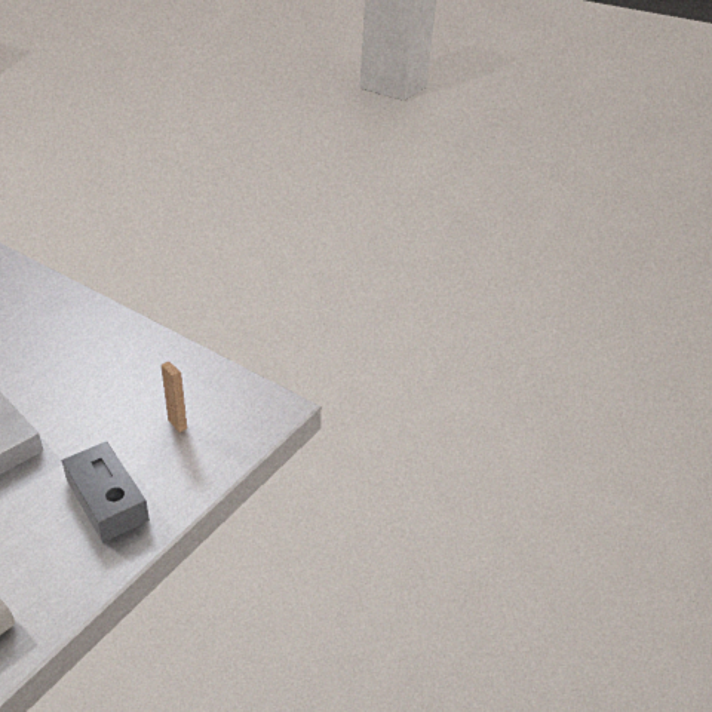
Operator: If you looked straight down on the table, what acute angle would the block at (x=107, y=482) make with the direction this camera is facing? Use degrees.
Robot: 39°
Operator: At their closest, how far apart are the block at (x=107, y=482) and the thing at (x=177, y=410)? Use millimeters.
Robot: 58 mm
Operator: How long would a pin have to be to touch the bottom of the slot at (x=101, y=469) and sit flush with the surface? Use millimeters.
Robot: 4 mm
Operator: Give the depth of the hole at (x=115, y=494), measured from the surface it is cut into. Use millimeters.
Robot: 12 mm
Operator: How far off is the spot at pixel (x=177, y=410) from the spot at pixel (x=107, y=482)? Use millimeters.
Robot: 84 mm
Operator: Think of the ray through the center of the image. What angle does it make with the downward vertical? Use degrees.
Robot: 51°
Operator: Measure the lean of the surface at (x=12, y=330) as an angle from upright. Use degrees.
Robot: 90°
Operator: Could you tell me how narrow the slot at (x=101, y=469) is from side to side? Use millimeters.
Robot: 8 mm
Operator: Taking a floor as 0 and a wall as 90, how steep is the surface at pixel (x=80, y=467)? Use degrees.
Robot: 0°
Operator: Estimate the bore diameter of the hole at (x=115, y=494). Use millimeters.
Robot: 13 mm
